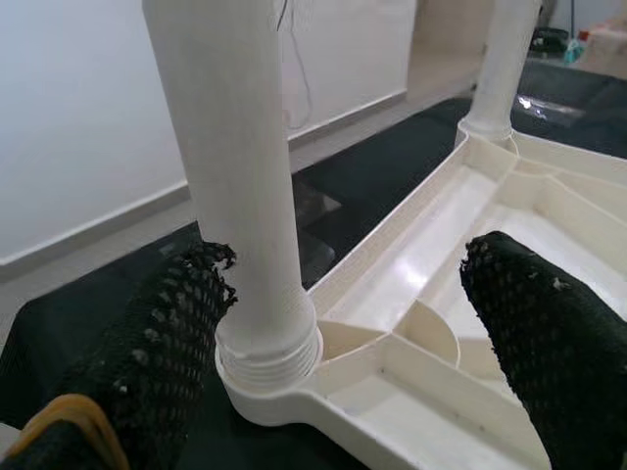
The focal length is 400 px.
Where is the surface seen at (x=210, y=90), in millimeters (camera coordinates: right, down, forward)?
(-33, -44, 124)

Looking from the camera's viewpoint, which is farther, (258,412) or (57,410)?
(258,412)

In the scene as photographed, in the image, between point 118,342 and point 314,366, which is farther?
point 314,366

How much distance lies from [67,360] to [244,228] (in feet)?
0.52

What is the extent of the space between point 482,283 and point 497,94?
0.33m

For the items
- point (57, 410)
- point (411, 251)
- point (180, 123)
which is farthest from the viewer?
point (411, 251)

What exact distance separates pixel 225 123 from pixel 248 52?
0.02 meters

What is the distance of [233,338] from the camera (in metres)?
0.19

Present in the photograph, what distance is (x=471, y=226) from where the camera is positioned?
31.4 centimetres

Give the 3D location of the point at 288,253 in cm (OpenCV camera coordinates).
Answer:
(-1.1, 1.0, 17.3)

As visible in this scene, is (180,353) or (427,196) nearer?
(180,353)

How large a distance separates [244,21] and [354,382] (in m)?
0.16

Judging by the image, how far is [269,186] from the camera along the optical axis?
5.86 inches

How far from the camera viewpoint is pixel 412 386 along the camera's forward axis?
196 mm

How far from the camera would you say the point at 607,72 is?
2.885 ft

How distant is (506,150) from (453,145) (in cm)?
6.9

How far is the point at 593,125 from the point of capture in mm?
483

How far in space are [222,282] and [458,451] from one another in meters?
0.14

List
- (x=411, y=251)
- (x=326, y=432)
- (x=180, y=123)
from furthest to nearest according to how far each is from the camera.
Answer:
(x=411, y=251) > (x=326, y=432) > (x=180, y=123)

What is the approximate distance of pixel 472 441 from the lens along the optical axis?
0.18 metres

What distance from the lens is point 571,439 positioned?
0.07 metres

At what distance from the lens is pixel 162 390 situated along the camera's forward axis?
0.06m

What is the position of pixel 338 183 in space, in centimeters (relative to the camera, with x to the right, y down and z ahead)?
(2.3, -4.6, 38.3)
